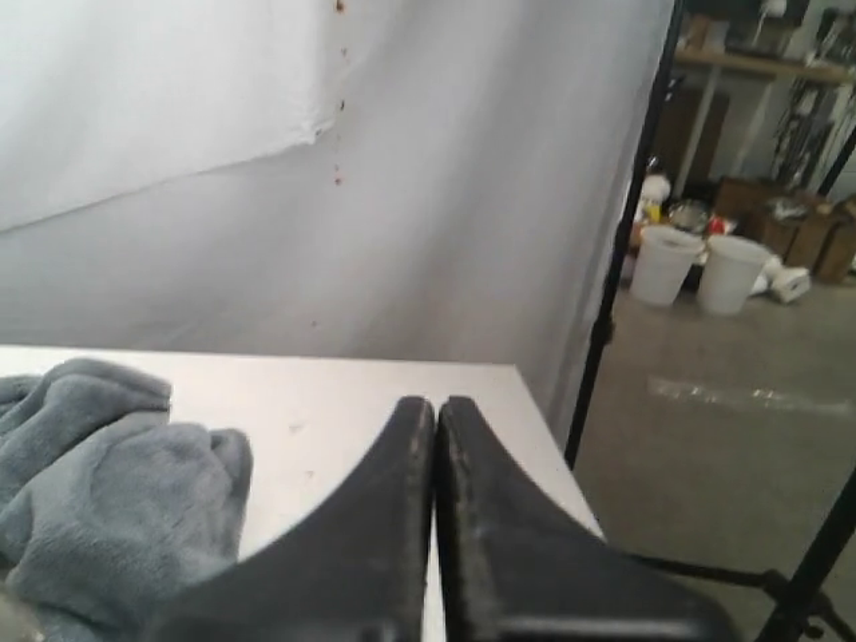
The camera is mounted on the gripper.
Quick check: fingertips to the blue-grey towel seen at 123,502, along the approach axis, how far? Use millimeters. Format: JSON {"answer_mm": 271}
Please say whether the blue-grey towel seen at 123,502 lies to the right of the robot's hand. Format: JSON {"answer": false}
